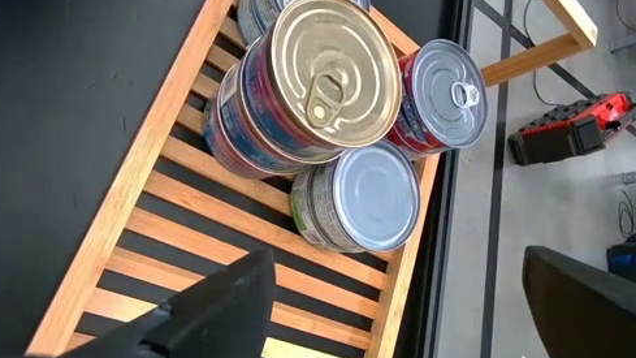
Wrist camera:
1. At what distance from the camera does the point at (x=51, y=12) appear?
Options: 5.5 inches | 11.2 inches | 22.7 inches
11.2 inches
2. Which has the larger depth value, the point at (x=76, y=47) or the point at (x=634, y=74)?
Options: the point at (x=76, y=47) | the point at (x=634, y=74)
the point at (x=634, y=74)
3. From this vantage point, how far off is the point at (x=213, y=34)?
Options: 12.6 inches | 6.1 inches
12.6 inches
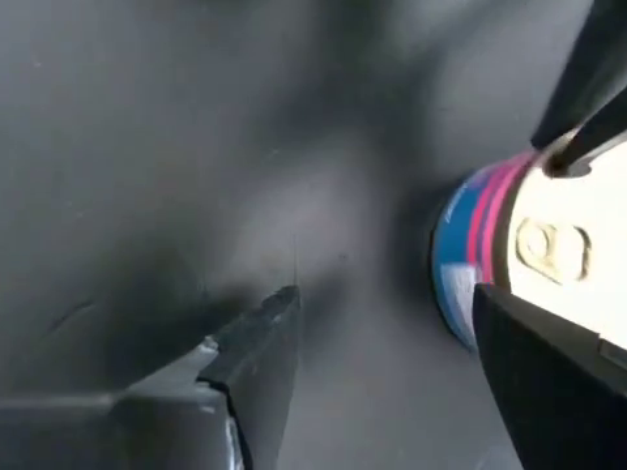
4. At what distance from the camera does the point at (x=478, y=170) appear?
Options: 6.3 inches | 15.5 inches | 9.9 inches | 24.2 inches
6.3 inches
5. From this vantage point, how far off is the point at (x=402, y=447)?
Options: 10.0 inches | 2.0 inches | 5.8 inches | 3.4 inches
5.8 inches
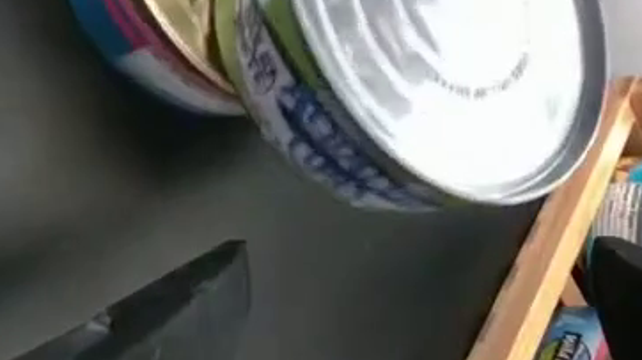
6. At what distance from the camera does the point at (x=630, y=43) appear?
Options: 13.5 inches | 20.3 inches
13.5 inches
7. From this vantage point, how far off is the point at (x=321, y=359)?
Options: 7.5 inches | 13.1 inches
7.5 inches
